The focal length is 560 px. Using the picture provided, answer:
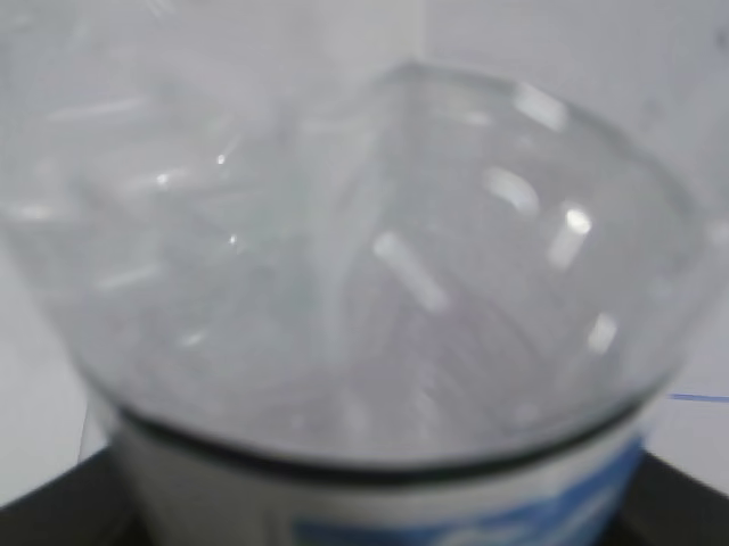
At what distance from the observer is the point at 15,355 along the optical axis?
1.361 feet

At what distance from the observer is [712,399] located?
34.3cm
